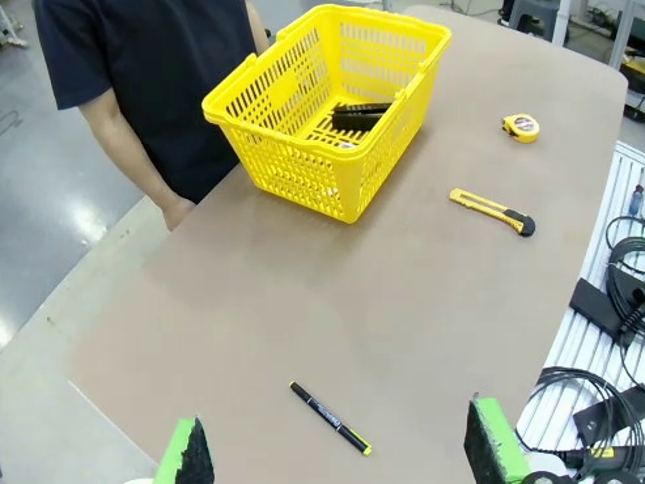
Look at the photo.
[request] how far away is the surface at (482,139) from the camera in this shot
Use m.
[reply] 0.819 m
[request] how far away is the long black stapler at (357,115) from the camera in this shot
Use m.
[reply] 0.833 m
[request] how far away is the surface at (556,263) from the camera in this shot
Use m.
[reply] 0.656 m
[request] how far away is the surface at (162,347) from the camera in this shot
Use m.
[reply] 0.637 m
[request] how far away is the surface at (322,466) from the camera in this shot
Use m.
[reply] 0.523 m
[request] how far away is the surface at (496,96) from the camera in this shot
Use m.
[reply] 0.890 m
